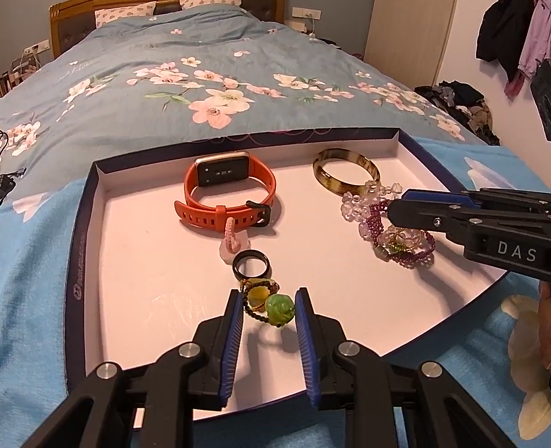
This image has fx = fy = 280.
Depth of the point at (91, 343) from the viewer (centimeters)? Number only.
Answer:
10.8
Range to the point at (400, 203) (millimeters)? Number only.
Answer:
166
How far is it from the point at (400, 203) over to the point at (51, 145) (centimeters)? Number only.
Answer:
50.2
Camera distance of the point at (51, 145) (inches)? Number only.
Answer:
13.3
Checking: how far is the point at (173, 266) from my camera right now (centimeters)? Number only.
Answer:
15.8
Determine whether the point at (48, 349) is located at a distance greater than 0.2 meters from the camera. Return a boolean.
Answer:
false
